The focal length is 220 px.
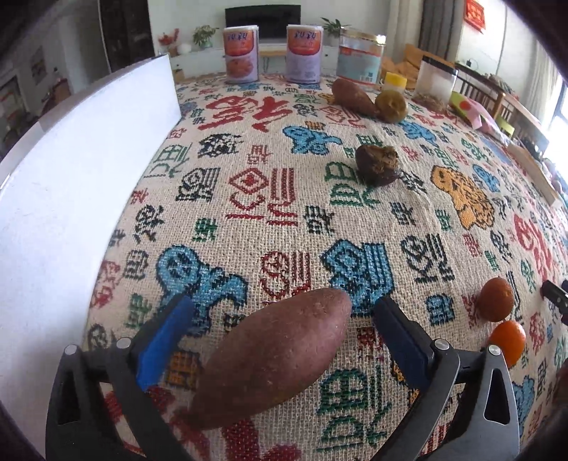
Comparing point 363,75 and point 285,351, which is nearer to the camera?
point 285,351

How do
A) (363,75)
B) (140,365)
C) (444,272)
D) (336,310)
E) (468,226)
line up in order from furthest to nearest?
(363,75) → (468,226) → (444,272) → (336,310) → (140,365)

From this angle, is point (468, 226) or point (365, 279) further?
point (468, 226)

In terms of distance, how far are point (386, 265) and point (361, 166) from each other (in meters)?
0.085

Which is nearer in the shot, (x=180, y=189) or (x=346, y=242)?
(x=346, y=242)

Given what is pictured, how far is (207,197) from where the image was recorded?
0.159 metres

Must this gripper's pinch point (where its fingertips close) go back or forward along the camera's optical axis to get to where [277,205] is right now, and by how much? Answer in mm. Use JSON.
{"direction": "forward", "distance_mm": 25}

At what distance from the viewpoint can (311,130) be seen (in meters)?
0.222

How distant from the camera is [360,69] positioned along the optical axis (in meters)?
0.298

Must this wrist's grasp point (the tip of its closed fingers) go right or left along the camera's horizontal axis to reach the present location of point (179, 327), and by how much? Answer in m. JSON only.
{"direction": "left", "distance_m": 0.049}

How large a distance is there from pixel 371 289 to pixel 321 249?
1.59 inches

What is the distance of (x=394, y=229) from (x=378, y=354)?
0.088 meters

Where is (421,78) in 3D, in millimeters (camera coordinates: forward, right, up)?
(304, 300, 335)

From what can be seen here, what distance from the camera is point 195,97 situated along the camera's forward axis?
30.6 cm

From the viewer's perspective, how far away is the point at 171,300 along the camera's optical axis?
9.6 cm

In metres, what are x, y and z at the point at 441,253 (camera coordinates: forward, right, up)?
(0.132, 0.120, -0.014)

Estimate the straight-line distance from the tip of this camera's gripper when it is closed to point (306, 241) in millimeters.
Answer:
35

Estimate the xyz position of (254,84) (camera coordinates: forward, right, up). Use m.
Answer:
(0.328, -0.049, 0.273)

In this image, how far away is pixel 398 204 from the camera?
6.24 inches

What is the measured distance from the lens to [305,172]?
0.177m

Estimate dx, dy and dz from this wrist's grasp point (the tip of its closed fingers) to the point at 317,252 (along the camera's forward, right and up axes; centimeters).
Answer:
(0.3, 2.2, 2.4)

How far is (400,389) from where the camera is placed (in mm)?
83

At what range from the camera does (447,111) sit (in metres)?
0.351

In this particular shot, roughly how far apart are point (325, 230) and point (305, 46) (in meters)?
0.343

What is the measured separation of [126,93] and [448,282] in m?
0.296

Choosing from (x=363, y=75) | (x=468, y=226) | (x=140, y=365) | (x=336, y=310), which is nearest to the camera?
(x=140, y=365)
